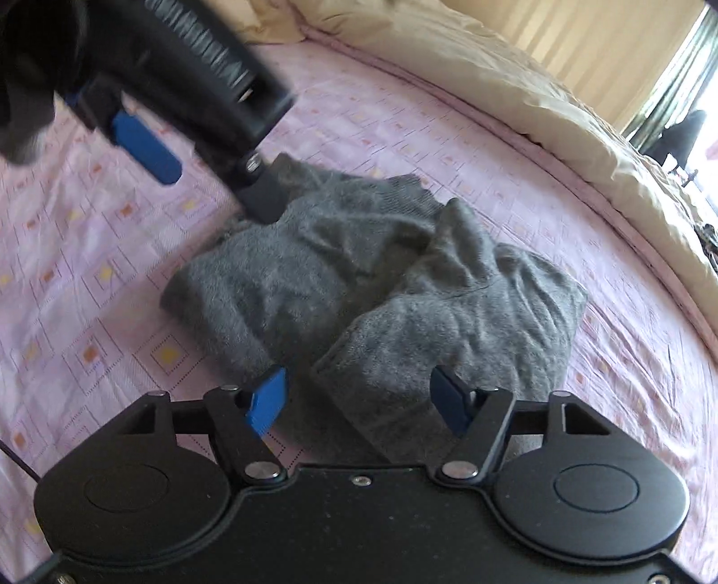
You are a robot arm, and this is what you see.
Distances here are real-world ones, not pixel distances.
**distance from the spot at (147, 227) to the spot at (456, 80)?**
~533 millimeters

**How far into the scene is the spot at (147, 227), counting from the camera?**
~215 millimeters

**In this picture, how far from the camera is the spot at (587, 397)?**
~259 millimeters

